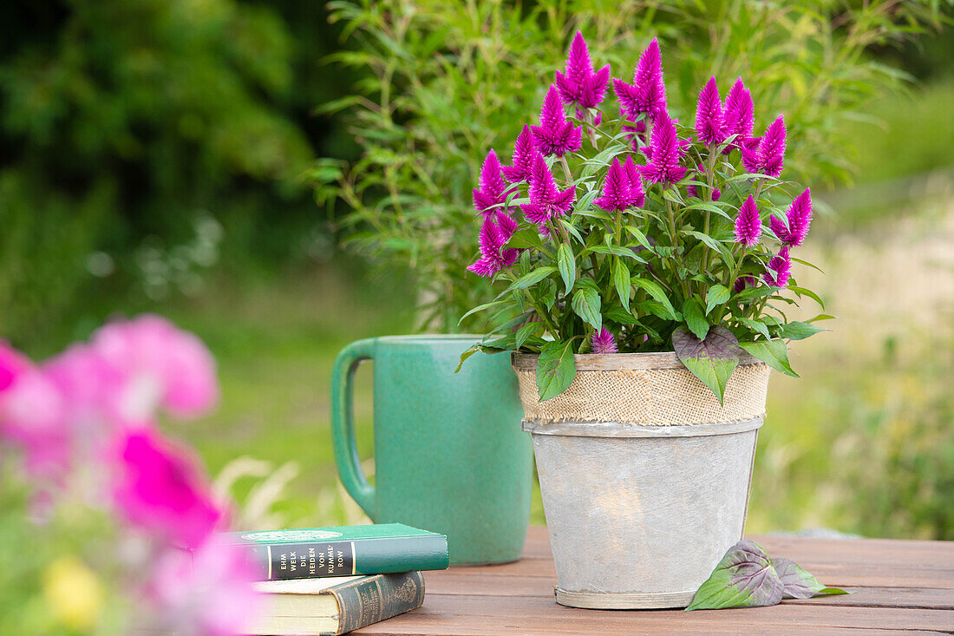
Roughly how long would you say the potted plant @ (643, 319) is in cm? Approx. 33.6 cm
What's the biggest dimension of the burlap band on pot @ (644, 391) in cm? Approx. 14.8 cm
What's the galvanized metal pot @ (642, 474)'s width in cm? Approx. 15.7 cm
